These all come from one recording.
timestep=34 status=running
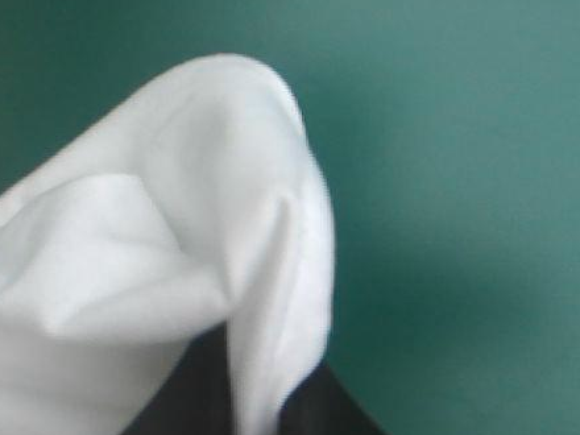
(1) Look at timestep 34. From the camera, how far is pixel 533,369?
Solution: 148 mm
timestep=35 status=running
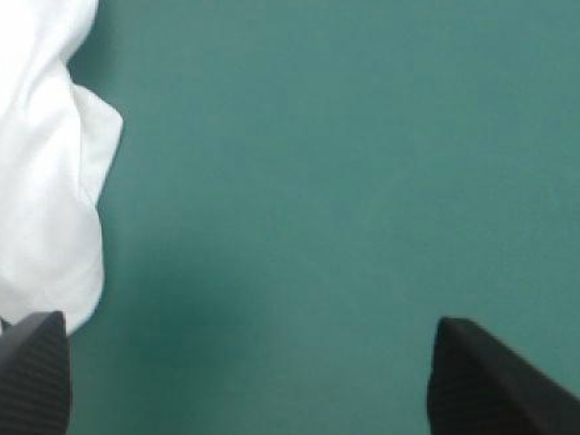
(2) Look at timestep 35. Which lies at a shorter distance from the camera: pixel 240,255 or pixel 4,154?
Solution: Pixel 4,154
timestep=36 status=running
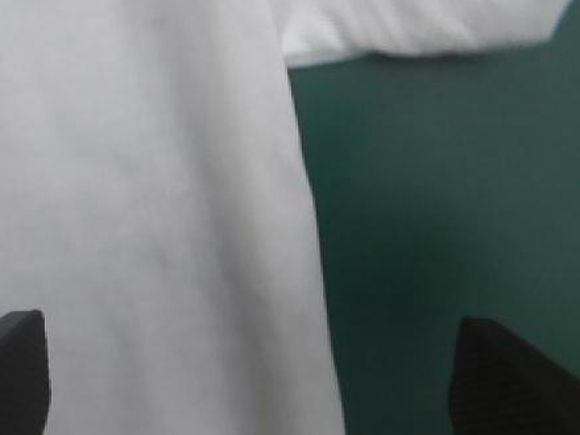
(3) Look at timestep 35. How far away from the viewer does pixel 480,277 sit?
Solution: 331 mm
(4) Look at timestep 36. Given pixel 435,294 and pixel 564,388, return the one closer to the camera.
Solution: Pixel 564,388
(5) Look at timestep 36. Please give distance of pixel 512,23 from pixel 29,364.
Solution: 133 mm
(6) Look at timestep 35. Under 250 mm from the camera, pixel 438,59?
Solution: No
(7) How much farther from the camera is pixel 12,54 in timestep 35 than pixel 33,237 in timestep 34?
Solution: 132 mm
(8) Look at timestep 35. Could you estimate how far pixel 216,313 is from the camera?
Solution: 303 mm
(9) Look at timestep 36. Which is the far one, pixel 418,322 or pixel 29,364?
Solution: Pixel 418,322
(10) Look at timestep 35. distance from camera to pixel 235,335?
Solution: 304 mm
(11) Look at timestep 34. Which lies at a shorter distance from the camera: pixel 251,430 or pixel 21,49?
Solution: Pixel 251,430
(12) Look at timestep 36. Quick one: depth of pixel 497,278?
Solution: 170 mm
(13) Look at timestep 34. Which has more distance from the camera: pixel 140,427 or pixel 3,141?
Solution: Pixel 3,141
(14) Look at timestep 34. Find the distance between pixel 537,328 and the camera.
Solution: 146 mm
